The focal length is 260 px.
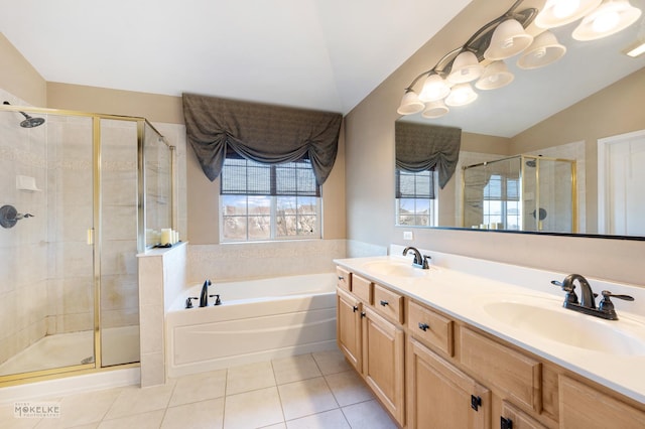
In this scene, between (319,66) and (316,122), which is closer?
(319,66)

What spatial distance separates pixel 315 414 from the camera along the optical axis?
5.21 feet

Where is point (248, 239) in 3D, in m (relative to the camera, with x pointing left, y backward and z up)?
(0.91, -3.16, -0.30)

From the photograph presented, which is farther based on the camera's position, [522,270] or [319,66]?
[319,66]

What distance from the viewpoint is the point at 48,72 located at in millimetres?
2377

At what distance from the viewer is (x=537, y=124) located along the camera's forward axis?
4.23 ft

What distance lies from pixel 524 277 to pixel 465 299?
424mm

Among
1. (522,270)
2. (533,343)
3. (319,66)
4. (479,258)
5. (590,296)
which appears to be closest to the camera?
(533,343)

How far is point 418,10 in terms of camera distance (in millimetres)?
1822

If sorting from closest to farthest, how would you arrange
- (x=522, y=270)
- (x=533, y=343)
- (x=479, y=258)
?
(x=533, y=343) < (x=522, y=270) < (x=479, y=258)

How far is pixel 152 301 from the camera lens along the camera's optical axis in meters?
1.91

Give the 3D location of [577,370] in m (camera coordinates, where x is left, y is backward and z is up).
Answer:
(-0.62, -0.62, -0.38)

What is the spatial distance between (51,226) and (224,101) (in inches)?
79.3

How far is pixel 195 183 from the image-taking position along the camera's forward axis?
286cm

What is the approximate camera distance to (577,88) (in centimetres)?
114

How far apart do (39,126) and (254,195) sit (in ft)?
6.46

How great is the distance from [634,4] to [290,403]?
2563mm

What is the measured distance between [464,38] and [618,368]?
1859 millimetres

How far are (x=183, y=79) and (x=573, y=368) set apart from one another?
10.9 ft

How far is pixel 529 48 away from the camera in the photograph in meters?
1.28

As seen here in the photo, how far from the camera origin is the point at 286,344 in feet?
7.37

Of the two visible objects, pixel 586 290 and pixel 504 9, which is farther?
pixel 504 9

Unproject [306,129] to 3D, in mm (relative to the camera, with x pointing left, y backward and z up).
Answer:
(192, -3145, 1045)
